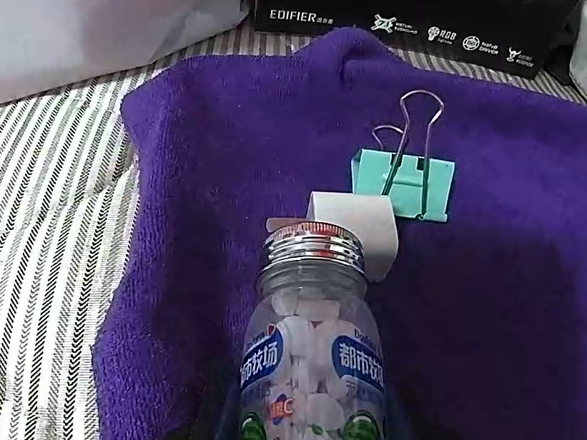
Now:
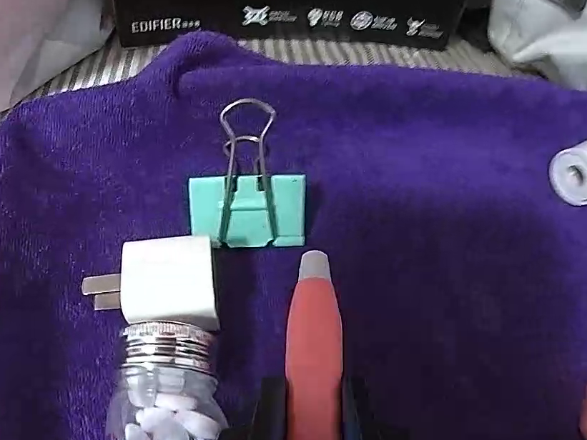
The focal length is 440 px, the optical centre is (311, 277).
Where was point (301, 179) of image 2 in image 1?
[451, 166]
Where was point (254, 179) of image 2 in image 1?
[416, 159]
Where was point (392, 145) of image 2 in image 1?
[504, 152]
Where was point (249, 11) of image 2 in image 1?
[378, 19]
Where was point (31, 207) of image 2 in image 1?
[203, 150]
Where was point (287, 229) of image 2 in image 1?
[434, 206]
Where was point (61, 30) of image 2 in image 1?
[211, 2]
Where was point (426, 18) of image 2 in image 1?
[523, 49]
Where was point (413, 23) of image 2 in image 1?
[512, 52]
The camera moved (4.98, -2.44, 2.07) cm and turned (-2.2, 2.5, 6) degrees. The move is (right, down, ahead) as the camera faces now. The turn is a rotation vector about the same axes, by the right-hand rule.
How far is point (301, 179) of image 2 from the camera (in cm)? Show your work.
Match in image 1: (451, 166)
Lens distortion: too large to triangulate
Depth ≈ 15.3 cm
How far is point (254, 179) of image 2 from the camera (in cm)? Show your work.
Match in image 1: (416, 159)
Lens distortion: small
Without the rotation = (416, 159) rotated by (2.2, -2.5, -6) degrees = (383, 132)
Parallax in x = 383 − 254 = 129 px
Pixels from centre = 383 − 311 = 72 px
Depth = (focal length × move right − pixels from centre × move ahead) ÷ parallax = (440 × 4.98 − 72 × 2.07) ÷ 129 = (2191.2 − 149.04) ÷ 129 = 2042.16 ÷ 129 = 15.8 cm
